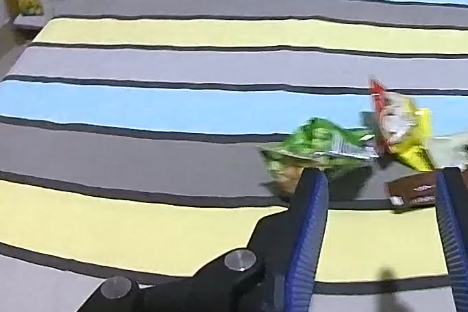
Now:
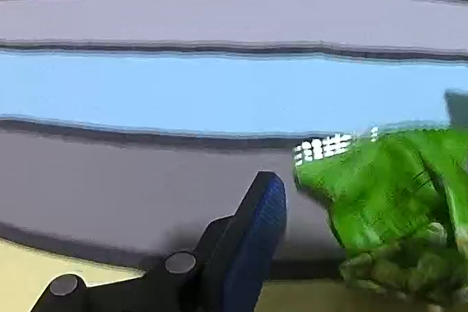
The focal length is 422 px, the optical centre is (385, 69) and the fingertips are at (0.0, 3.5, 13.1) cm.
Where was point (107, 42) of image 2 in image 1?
[139, 80]
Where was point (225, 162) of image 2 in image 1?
[224, 147]
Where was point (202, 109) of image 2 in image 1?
[208, 119]
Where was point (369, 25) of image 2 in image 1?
[317, 72]
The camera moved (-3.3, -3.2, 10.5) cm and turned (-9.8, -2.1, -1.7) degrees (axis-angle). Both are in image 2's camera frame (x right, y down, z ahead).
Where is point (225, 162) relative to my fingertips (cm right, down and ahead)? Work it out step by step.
In image 1: (224, 147)
Lens distortion: large, but it has little effect on this depth
Without the rotation = (224, 147) rotated by (9.8, 2.1, 1.7) degrees = (243, 69)
Shift in y = 69 - 162 = -93 px
Pixels from centre = 69 - 69 = 0 px
Depth = (focal length × move down - pixels from centre × move ahead) / shift = (422 × (-3.2) - 0 × 10.5) / (-93) = (-1350.4 - 0) / (-93) = -1350.4 / (-93) = 14.5 cm
Right of the camera ≈ -5.9 cm
Down from the camera ≈ 3.4 cm
From the fingertips = (right, down, depth) - fingertips = (-5.9, 3.4, 14.5) - (0.0, 3.5, 13.1) = (-5.9, -0.1, 1.4) cm
Is that point where the fingertips would close? no
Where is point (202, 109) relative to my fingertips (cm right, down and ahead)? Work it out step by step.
In image 1: (208, 119)
Lens distortion: large, but it has little effect on this depth
Without the rotation = (208, 119) rotated by (9.8, 2.1, 1.7) degrees = (226, 41)
Shift in y = 41 - 109 = -68 px
Pixels from centre = 41 - 69 = -28 px
Depth = (focal length × move down - pixels from centre × move ahead) / shift = (422 × (-3.2) - (-28) × 10.5) / (-68) = (-1350.4 - (-294)) / (-68) = -1056.4 / (-68) = 15.5 cm
Right of the camera ≈ -7.3 cm
Down from the camera ≈ 1.6 cm
From the fingertips = (right, down, depth) - fingertips = (-7.3, 1.6, 15.5) - (0.0, 3.5, 13.1) = (-7.3, -1.9, 2.4) cm
Is that point where the fingertips would close? no
